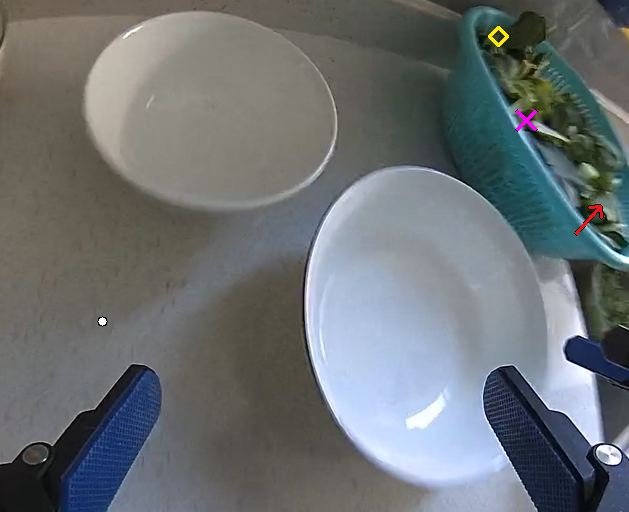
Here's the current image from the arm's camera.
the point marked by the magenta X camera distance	324 mm
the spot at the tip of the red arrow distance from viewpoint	320 mm
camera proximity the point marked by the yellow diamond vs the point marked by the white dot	The point marked by the white dot
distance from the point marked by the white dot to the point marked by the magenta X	381 mm
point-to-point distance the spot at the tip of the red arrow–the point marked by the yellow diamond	205 mm
